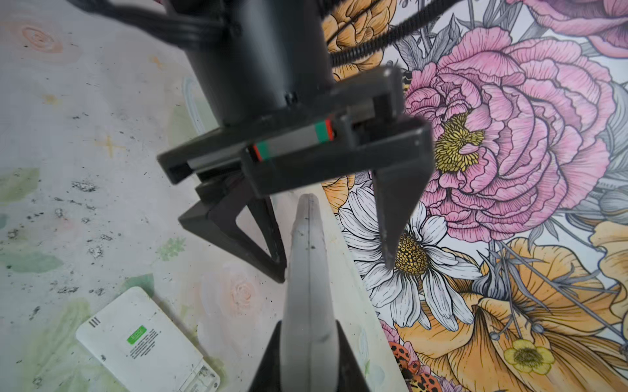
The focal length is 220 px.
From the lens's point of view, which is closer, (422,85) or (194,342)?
(194,342)

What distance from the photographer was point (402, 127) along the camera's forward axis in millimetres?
71

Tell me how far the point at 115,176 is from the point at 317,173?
296 millimetres

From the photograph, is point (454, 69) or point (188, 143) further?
point (454, 69)

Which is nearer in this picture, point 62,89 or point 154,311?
point 154,311

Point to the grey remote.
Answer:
[305,265]

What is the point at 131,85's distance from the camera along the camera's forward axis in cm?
32.1

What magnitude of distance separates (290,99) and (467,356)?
1.935 ft

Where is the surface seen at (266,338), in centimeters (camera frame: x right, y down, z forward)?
(-5.9, 17.7, 31.7)

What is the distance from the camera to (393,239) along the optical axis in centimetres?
10.7

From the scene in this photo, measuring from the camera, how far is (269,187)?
8.6 cm

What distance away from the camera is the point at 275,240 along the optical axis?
15.8 centimetres

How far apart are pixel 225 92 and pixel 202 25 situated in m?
0.018

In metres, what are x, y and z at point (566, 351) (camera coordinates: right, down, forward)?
(0.429, 0.221, 0.363)

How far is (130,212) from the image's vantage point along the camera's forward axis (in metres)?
0.259

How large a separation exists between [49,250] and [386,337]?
2.011 feet

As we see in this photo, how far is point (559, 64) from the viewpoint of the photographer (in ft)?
1.094

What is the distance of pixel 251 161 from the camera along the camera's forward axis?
81mm
